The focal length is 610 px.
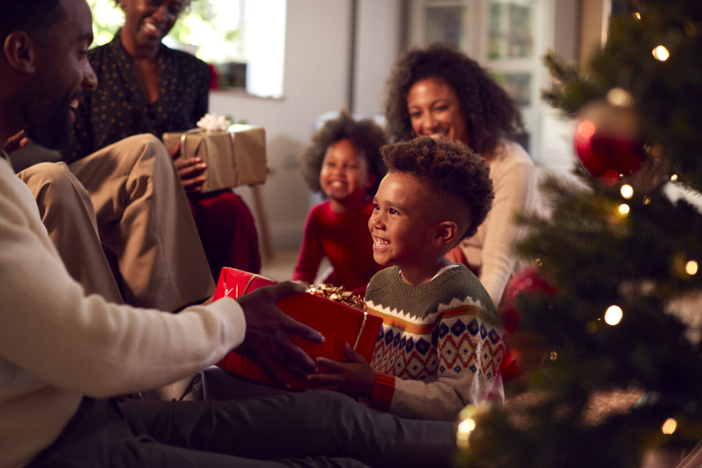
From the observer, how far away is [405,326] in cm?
110

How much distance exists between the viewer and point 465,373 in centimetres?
100

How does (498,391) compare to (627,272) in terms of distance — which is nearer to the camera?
(627,272)

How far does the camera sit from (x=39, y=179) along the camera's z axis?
4.15ft

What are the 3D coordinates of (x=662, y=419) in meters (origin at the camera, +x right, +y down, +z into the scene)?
(0.29, 0.17, 0.56)

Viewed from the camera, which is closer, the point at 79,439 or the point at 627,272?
the point at 627,272

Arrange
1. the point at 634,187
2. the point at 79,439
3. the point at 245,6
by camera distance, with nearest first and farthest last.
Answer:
1. the point at 634,187
2. the point at 79,439
3. the point at 245,6

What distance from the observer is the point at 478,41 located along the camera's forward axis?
15.8 ft

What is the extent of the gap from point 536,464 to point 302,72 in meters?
4.05

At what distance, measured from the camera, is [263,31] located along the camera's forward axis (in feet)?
13.7

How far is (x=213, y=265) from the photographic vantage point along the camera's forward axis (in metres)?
1.88

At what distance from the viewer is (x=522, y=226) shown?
59cm

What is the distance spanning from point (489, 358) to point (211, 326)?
51 cm

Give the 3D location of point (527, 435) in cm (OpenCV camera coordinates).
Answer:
(15, 18, 53)

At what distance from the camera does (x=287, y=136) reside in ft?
13.9

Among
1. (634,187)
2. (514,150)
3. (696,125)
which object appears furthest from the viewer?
(514,150)

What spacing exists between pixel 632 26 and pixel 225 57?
3.78m

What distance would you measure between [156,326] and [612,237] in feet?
1.57

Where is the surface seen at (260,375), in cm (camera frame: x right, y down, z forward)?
(-15, 23, 99)

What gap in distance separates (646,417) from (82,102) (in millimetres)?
1836

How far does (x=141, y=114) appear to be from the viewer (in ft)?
6.49

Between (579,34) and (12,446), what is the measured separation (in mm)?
4698

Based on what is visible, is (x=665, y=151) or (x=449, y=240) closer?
(x=665, y=151)
